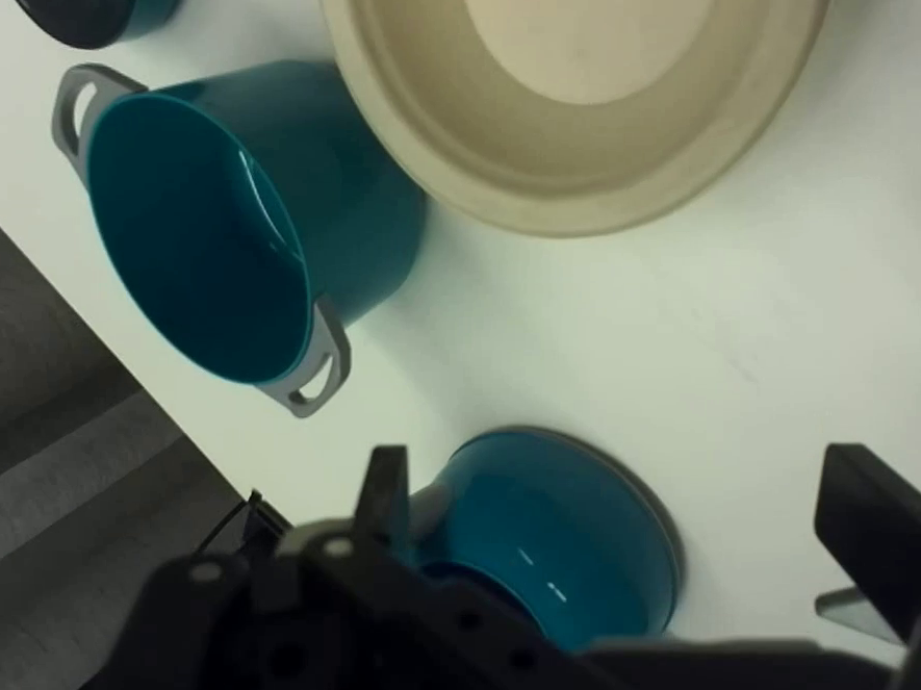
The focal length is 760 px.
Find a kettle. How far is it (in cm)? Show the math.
Position in the image: (560, 530)
Endpoints: (441, 469), (677, 604)
Span in the image = sqrt((677 - 441)**2 + (604 - 469)**2) = 272 px
Physical span ~ 11.7 cm
Distance from the camera = focal length * physical span / span in the image = 760 * 11.7 / 272 = 32.7 cm
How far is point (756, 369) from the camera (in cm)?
27.0
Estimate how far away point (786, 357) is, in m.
0.262
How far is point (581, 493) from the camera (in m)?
0.309
